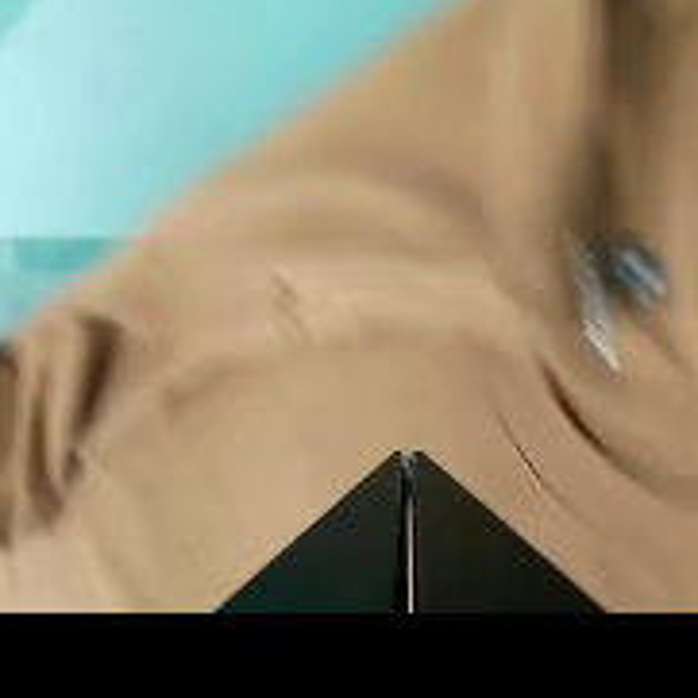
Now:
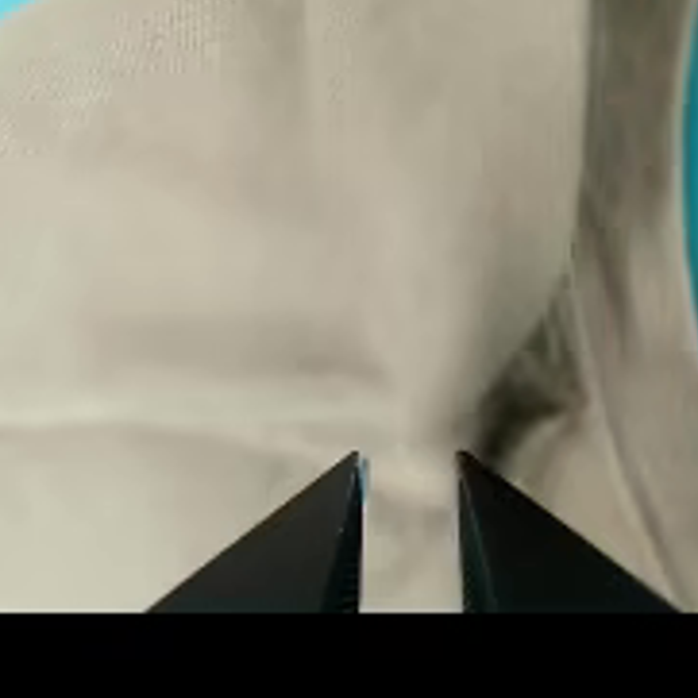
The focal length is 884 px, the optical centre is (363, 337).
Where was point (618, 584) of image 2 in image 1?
on the gripper
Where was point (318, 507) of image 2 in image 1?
on the gripper
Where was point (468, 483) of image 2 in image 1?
on the gripper
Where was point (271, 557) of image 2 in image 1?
on the gripper
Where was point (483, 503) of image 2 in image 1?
on the gripper
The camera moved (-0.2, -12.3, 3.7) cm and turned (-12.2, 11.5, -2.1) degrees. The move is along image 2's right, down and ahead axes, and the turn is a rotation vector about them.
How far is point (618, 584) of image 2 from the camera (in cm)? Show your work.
Match in image 1: it moves with the camera, so can't triangulate
Depth ≈ 11.1 cm
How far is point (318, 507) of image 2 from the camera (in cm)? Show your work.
Match in image 1: it moves with the camera, so can't triangulate
Depth ≈ 13.8 cm
